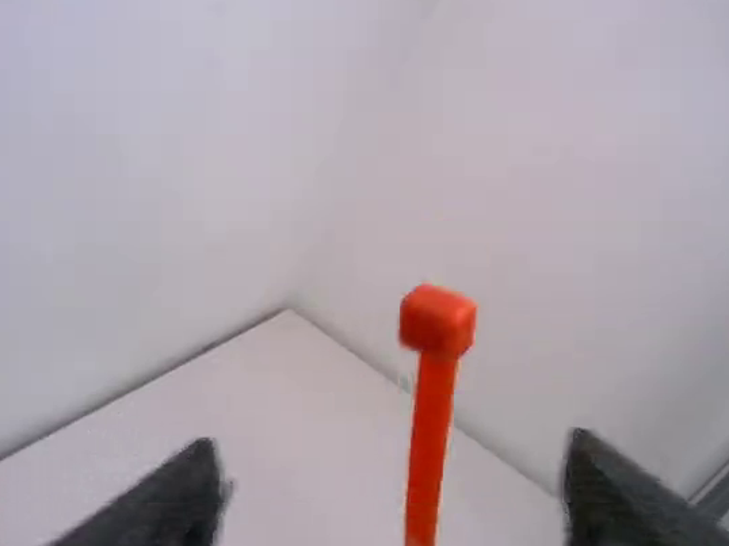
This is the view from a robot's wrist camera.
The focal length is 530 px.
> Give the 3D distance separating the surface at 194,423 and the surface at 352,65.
Somewhere around 53.4 cm.
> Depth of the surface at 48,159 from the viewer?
Looks like 42.3 cm.
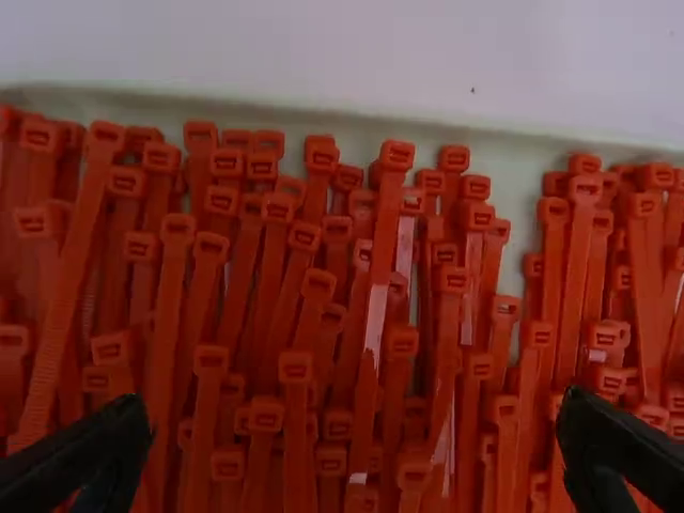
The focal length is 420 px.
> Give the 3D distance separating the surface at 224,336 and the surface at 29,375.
Somewhere around 5.3 cm.
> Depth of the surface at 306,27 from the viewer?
Looks like 13.7 cm.
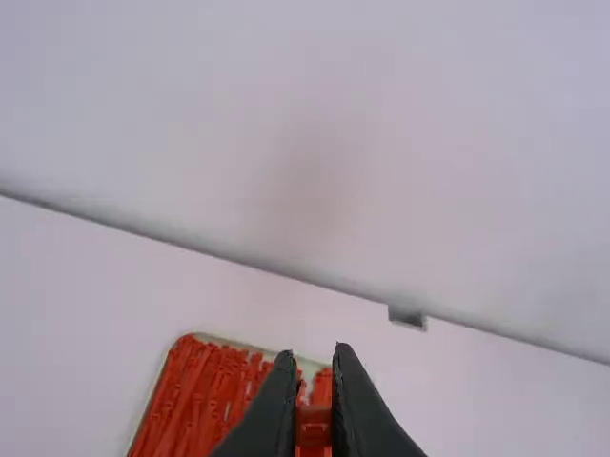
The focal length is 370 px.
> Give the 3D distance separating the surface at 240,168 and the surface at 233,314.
Somewhere around 19.5 cm.
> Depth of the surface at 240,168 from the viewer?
Looks like 46.8 cm.
